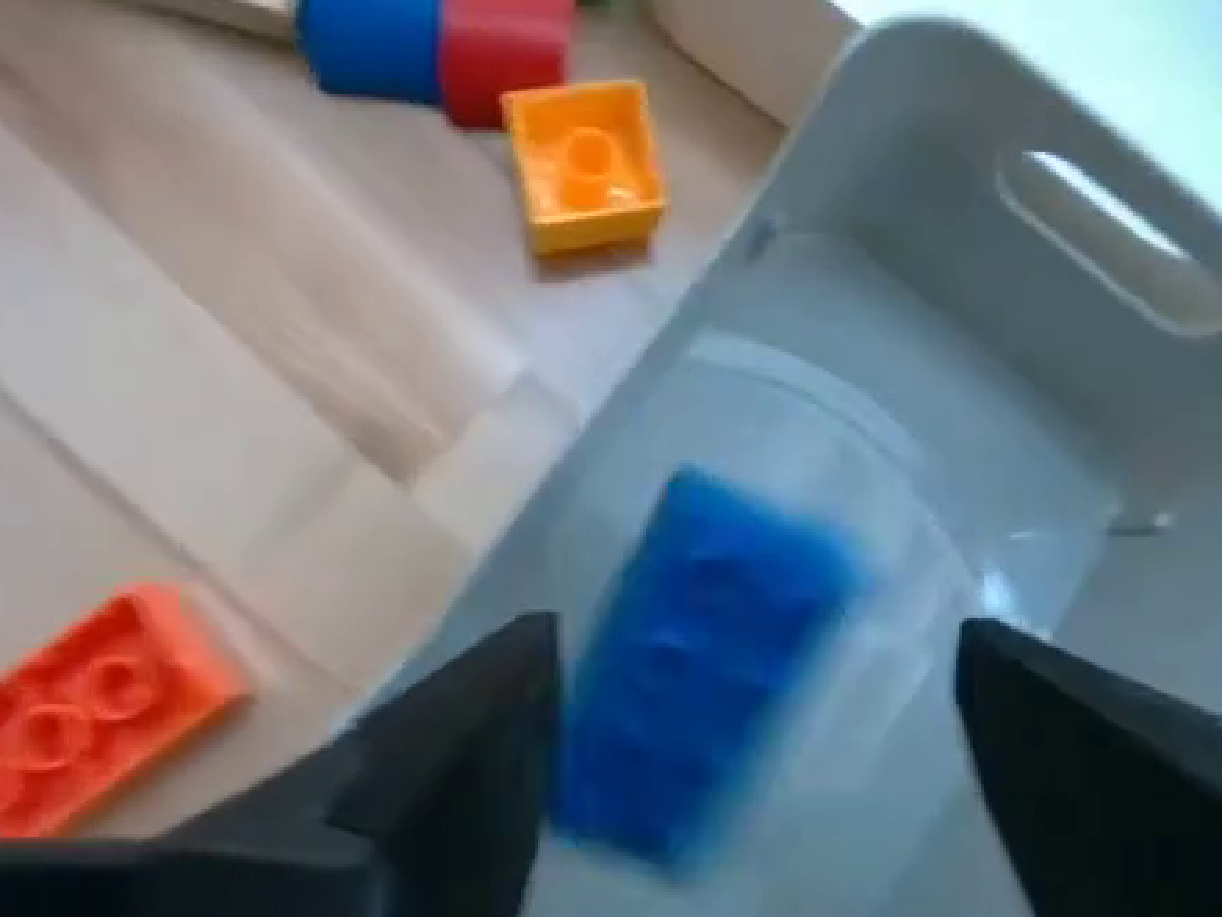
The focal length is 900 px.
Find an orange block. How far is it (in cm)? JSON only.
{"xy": [117, 691], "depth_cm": 18.6}
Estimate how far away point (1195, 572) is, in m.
0.21
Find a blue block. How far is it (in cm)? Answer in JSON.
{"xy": [381, 65], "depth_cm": 21.6}
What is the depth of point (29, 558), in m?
0.20
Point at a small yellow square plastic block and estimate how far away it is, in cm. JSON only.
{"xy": [577, 123], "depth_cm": 21.3}
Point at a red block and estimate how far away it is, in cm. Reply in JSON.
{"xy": [511, 65], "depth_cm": 21.6}
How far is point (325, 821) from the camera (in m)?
0.06
